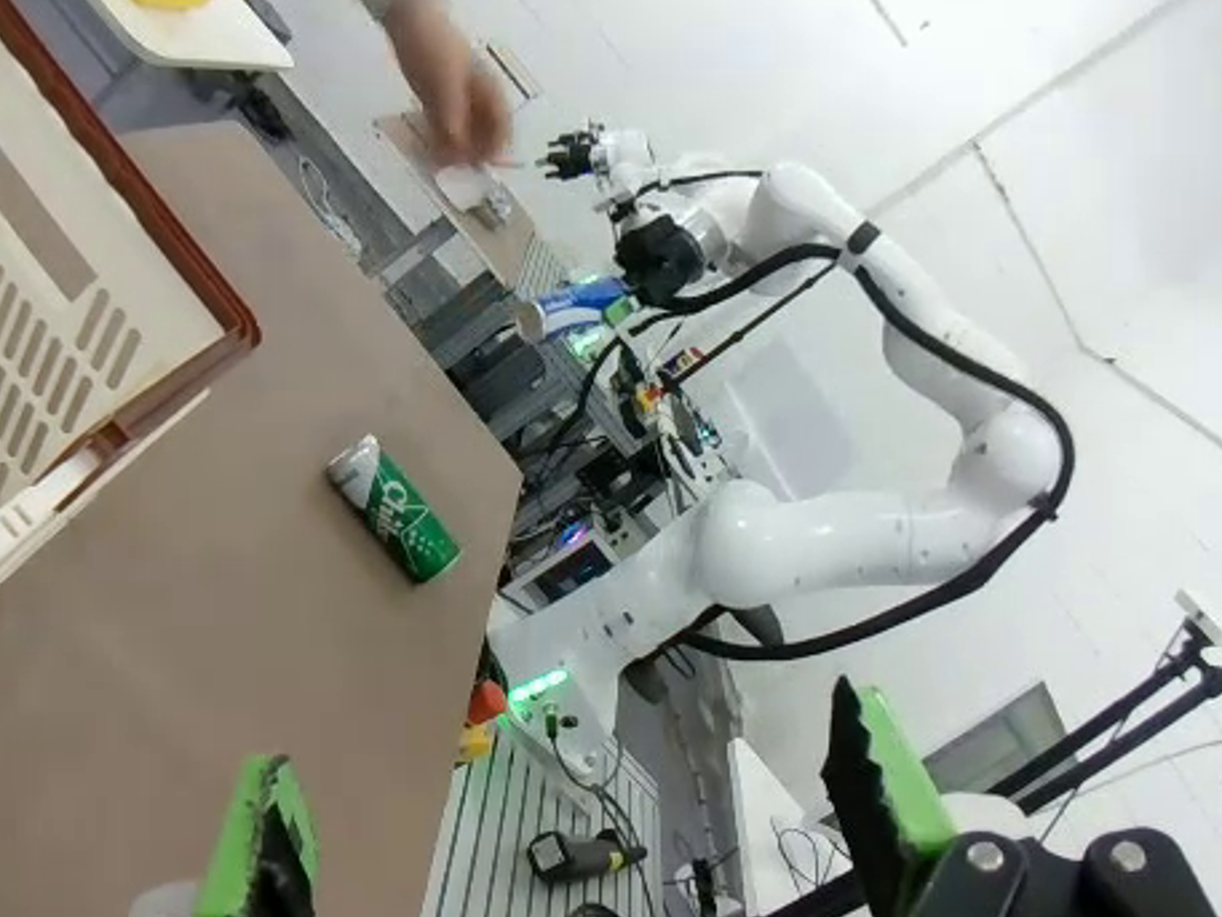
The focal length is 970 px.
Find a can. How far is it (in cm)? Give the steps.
Pixel: (367, 479)
Edges: (346, 449), (442, 570)
Size in pixels = sqrt((442 - 346)^2 + (570 - 449)^2) = 154 px
Physical size: about 13.5 cm
Depth = focal length * physical size / size in pixels = 970 * 13.5 / 154 = 85.0 cm
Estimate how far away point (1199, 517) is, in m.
3.062
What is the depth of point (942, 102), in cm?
392.1
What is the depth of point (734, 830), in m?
1.383
